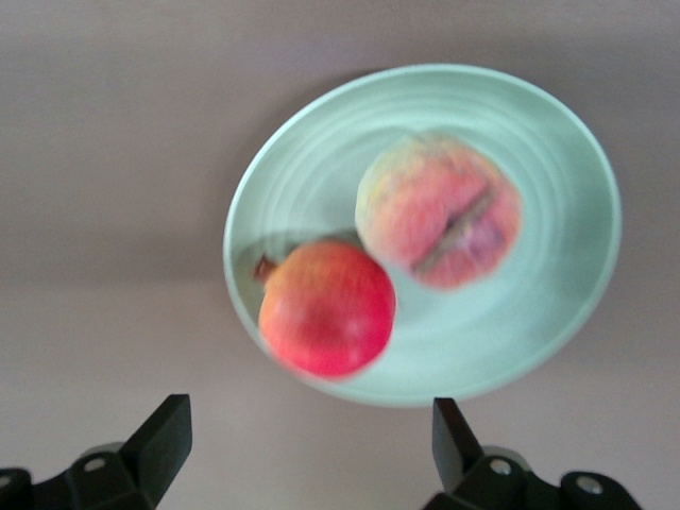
Operator: Depth of the plate seen at x=463, y=342 from the viewer (centimetres)? Digits only.
Robot: 29
Operator: Tell me how wide the peach seen at x=438, y=217 is. Report lengths in centimetres. Digits only.
Robot: 8
Operator: How far does the camera sit from the peach seen at x=438, y=217 (centimetres)? Digits only.
Robot: 18
